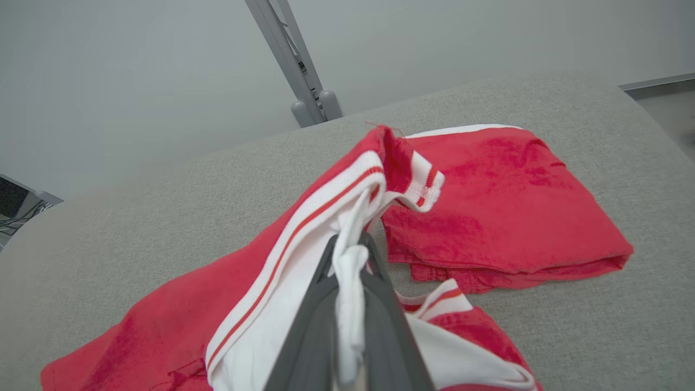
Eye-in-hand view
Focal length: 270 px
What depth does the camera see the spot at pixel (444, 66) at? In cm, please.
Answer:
58.9
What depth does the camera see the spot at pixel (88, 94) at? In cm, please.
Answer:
61.4
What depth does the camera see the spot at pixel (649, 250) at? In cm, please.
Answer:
19.5
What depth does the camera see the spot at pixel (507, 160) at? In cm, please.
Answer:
22.2
